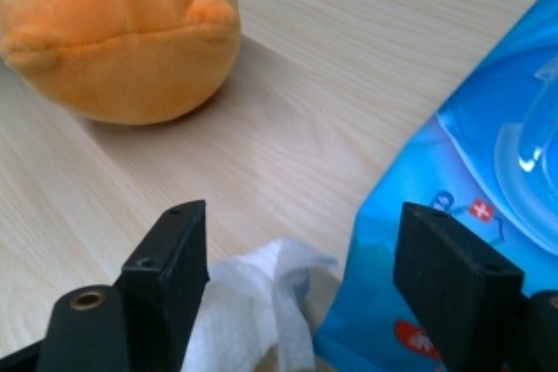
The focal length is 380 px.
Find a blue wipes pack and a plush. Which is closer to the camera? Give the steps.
Blue wipes pack: at (520, 160), depth ≈ 13.1 cm
Plush: at (123, 53), depth ≈ 18.0 cm
Compare the depths: 13.1 < 18.0
Answer: blue wipes pack
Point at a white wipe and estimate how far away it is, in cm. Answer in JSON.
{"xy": [250, 318], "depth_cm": 12.4}
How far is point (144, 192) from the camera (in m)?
0.21
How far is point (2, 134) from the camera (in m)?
0.25
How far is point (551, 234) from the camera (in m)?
0.12
